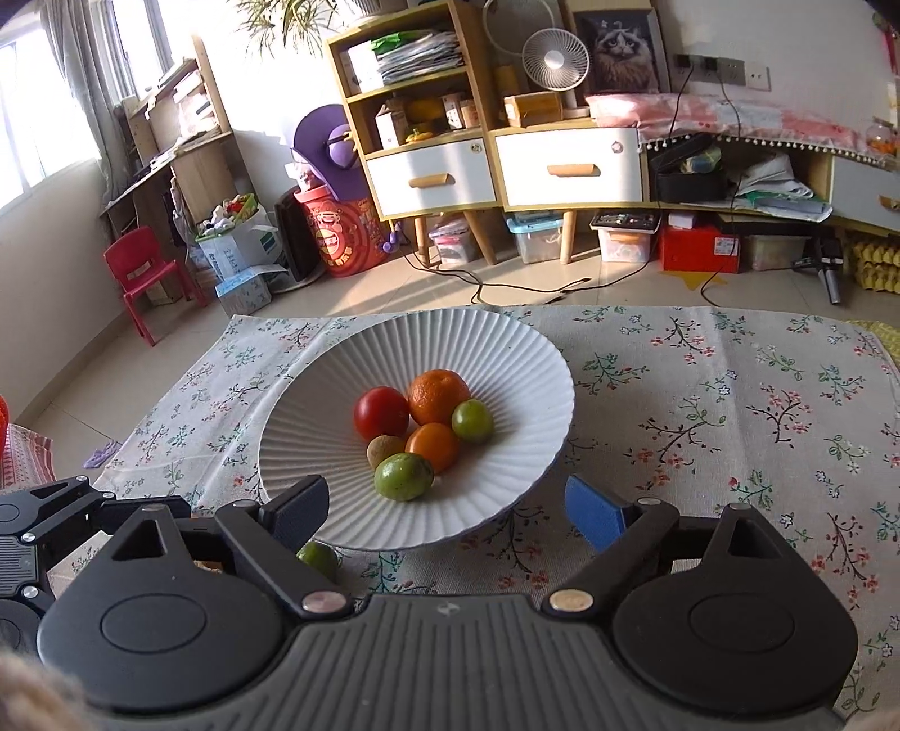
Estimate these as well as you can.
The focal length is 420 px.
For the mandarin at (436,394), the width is 4 cm.
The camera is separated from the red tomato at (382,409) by 27 cm.
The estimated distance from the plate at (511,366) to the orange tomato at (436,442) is 8 cm.
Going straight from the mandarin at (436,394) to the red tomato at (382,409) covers 4 cm.
